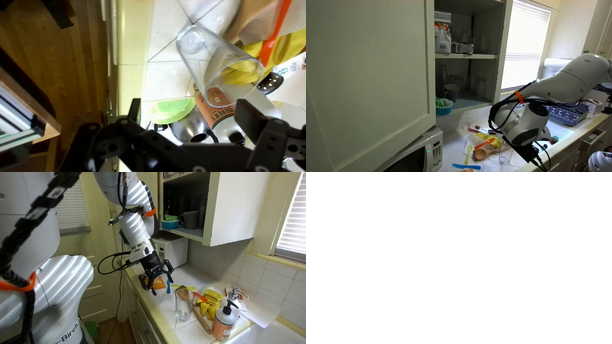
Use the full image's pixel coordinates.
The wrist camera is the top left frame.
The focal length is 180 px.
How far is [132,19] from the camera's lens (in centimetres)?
27.0

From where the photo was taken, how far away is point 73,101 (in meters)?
1.504

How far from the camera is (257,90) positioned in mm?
397

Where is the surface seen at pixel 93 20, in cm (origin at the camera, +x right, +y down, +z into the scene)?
(-39.0, -42.5, 112.0)

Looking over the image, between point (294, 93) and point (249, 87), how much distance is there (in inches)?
10.96

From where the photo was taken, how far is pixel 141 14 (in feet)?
0.884

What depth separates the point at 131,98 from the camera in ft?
1.268

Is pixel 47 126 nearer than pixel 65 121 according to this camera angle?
Yes

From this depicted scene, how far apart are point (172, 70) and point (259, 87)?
0.221 metres

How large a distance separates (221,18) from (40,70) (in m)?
1.308

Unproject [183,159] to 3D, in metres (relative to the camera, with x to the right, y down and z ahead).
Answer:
(0.012, 0.031, 0.074)

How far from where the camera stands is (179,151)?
0.080 metres

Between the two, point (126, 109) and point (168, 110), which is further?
point (168, 110)

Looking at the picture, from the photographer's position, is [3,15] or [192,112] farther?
[3,15]

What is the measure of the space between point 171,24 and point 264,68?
0.222 metres

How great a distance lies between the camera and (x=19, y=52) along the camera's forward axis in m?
1.118

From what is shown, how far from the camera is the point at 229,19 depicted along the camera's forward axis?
32.2 cm
